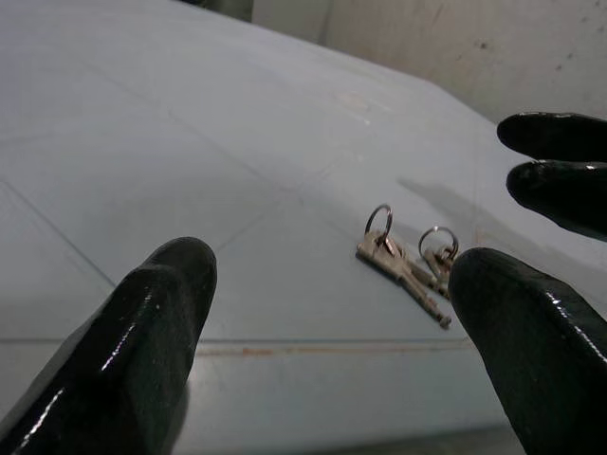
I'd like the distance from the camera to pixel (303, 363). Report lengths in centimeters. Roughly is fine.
13
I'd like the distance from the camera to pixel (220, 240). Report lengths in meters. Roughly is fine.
0.16
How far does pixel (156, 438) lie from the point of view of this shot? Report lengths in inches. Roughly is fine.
3
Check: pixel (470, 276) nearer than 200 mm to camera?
Yes.
